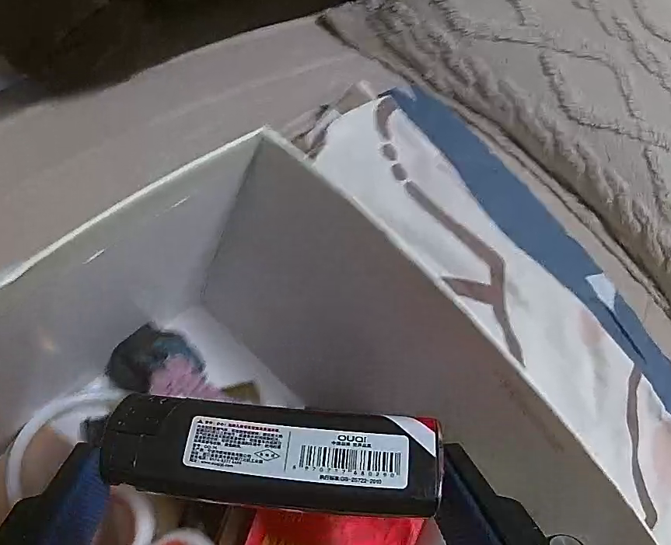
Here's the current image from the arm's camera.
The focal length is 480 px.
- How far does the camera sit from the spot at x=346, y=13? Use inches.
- 17.6 inches.
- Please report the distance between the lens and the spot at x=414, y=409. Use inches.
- 6.7 inches.
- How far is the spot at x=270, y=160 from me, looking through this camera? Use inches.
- 5.8 inches.
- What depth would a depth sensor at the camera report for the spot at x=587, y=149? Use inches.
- 16.1 inches.
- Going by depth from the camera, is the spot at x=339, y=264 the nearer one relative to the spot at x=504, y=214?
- Yes.
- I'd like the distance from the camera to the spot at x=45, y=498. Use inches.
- 3.0 inches.
